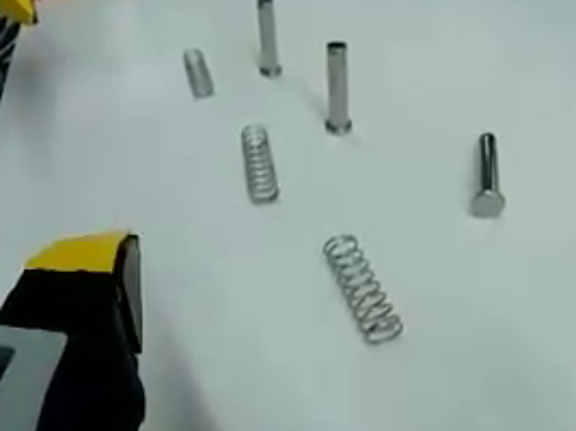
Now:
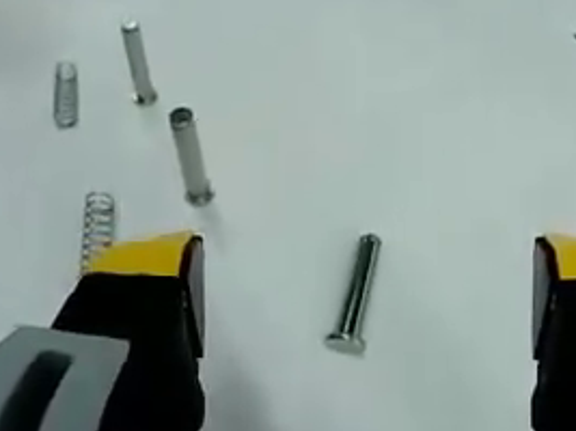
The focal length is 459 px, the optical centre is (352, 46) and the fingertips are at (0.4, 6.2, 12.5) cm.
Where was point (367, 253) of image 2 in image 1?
[489, 147]
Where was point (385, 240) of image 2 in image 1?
[498, 143]
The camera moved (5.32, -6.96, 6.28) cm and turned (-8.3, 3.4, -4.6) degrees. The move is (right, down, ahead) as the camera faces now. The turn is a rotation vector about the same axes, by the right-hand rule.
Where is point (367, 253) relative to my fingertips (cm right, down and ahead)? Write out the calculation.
Same point in image 1: (489, 147)
Lens distortion: large, but it mostly cancels out here
Corrected for the turn = (489, 147) rotated by (8.3, -3.4, 4.6) degrees = (452, 87)
Parallax in y = 87 - 253 = -166 px
Pixels from centre = 87 - 46 = 41 px
Depth = (focal length * move down - pixels from centre * move ahead) / parallax = (459 * (-6.96) - 41 * 6.28) / (-166) = (-3194.64 - 257.48) / (-166) = -3452.12 / (-166) = 20.8 cm
Right of the camera: about 0.7 cm
Down from the camera: about 10.2 cm
From the fingertips = (right, down, depth) - fingertips = (0.7, 10.2, 20.8) - (0.4, 6.2, 12.5) = (0.3, 4.0, 8.3) cm
Between the fingers? no
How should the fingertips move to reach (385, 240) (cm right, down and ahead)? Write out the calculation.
Same point in image 1: (498, 143)
Lens distortion: large, but it mostly cancels out here
Corrected for the turn = (498, 143) rotated by (8.3, -3.4, 4.6) degrees = (461, 84)
Parallax in y = 84 - 240 = -156 px
Pixels from centre = 84 - 46 = 38 px
Depth = (focal length * move down - pixels from centre * move ahead) / parallax = (459 * (-6.96) - 38 * 6.28) / (-156) = (-3194.64 - 238.64) / (-156) = -3433.28 / (-156) = 22.0 cm
Right of the camera: about 1.7 cm
Down from the camera: about 10.0 cm
From the fingertips = (right, down, depth) - fingertips = (1.7, 10.0, 22.0) - (0.4, 6.2, 12.5) = (1.3, 3.8, 9.5) cm
Between the fingers? no
